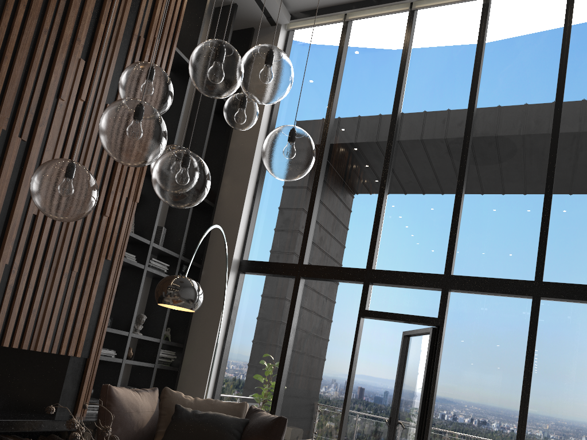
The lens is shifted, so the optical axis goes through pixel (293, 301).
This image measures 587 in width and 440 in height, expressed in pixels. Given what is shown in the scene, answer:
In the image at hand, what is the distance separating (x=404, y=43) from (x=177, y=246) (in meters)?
3.65

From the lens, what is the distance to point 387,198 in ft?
19.0

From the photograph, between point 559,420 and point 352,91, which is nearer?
point 559,420

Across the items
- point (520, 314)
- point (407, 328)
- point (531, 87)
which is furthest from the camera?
point (407, 328)

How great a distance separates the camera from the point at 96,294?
4.75 m

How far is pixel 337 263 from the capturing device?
590cm

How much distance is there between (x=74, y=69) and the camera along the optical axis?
14.1 ft

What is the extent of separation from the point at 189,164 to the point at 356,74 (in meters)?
5.11

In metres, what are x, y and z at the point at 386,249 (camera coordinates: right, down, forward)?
(1.05, -0.59, 5.68)

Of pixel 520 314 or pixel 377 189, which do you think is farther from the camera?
pixel 377 189

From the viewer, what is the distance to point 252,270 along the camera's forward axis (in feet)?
20.6

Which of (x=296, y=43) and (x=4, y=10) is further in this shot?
(x=296, y=43)

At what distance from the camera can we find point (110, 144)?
1746 millimetres

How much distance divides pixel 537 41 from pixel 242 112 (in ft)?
15.4

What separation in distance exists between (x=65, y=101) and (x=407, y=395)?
4.45 metres

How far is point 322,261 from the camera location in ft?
19.7

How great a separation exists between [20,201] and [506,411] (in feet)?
15.3

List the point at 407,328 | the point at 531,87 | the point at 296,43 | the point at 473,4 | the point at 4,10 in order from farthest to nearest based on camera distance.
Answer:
1. the point at 407,328
2. the point at 296,43
3. the point at 473,4
4. the point at 531,87
5. the point at 4,10

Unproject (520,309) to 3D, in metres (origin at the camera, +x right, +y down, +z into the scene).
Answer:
(2.24, 0.07, 4.95)

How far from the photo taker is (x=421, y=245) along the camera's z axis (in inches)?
217

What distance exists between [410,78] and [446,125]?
0.82 meters

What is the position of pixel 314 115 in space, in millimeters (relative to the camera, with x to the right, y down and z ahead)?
(278, -2410, 6491)

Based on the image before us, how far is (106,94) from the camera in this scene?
181 inches
